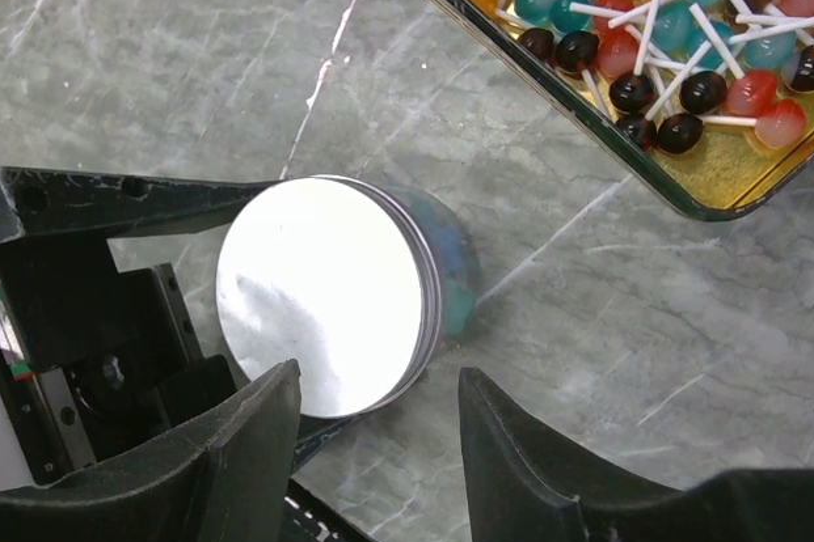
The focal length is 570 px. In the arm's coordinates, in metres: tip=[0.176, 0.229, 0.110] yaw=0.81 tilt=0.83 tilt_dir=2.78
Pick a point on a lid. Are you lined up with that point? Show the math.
Lid: pixel (316, 286)
Where the gripper would land, going straight down: (431, 349)
Offset right in the image ≈ -0.038 m
Offset up in the image ≈ 0.019 m
Image right, in the arm's axes = (cos(yaw), sin(yaw)) = (cos(0.81), sin(0.81)) = (0.689, 0.724)
Image up, in the arm's axes = (-sin(yaw), cos(yaw)) = (-0.724, 0.689)
Move = offset right × image right + offset up × image up = -0.038 × (0.689, 0.724) + 0.019 × (-0.724, 0.689) = (-0.040, -0.014) m
New position = tip + move = (0.176, 0.229) + (-0.040, -0.014) = (0.136, 0.215) m
Length of the move = √((-0.040)² + (-0.014)²) = 0.042 m
Lined up (within 0.02 m)? 0.042 ≥ 0.02, so no
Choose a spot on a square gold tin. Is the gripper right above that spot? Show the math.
Square gold tin: pixel (717, 181)
Where the gripper would land, going straight down: (431, 349)
Offset right in the image ≈ 0.086 m
Offset up in the image ≈ 0.055 m
Image right, in the arm's axes = (cos(yaw), sin(yaw)) = (cos(0.81), sin(0.81)) = (0.689, 0.724)
Image up, in the arm's axes = (-sin(yaw), cos(yaw)) = (-0.724, 0.689)
Move = offset right × image right + offset up × image up = 0.086 × (0.689, 0.724) + 0.055 × (-0.724, 0.689) = (0.019, 0.100) m
New position = tip + move = (0.176, 0.229) + (0.019, 0.100) = (0.195, 0.329) m
Length of the move = √(0.019² + 0.100²) = 0.102 m
Lined up (within 0.02 m)? 0.102 ≥ 0.02, so no
